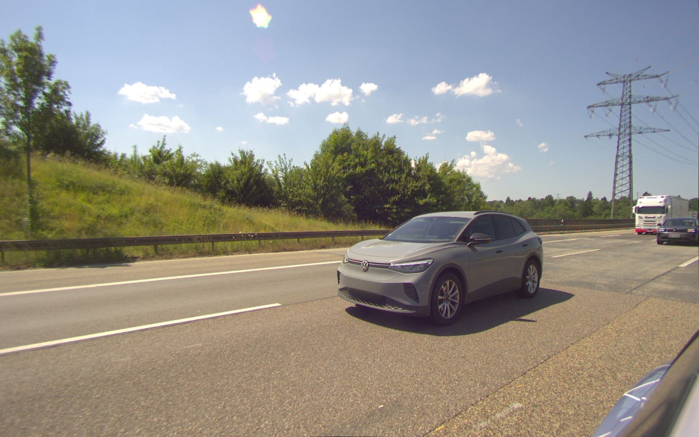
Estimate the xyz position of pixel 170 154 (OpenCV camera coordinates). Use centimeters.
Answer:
(-1210, -399, 2516)

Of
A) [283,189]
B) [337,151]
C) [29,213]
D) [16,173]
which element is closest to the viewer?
[29,213]

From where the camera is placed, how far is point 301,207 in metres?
28.2

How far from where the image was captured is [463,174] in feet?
116

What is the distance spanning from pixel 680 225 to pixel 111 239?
28.3 metres

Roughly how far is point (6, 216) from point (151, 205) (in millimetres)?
5202

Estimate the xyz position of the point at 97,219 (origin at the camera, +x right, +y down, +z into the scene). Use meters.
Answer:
(-10.24, 0.21, 14.97)

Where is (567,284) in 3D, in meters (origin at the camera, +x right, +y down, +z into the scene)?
(4.95, 1.49, 8.03)

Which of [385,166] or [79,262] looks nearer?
[79,262]

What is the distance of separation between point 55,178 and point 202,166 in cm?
1361

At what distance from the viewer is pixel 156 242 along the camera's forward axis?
42.2 ft

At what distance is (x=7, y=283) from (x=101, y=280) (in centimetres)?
183

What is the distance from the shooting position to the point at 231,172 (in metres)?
27.5

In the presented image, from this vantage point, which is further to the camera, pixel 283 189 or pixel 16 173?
pixel 283 189

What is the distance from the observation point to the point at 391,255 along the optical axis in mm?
5322

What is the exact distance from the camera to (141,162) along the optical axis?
2580 cm

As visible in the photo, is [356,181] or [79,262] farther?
[356,181]

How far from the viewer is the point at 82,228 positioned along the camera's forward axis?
1441 centimetres

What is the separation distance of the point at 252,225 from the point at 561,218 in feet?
117

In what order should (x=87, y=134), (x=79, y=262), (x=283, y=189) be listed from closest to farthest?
(x=79, y=262) → (x=87, y=134) → (x=283, y=189)

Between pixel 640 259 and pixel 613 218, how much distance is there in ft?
160

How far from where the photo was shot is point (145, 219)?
53.0ft

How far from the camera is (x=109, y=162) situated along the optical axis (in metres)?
24.4
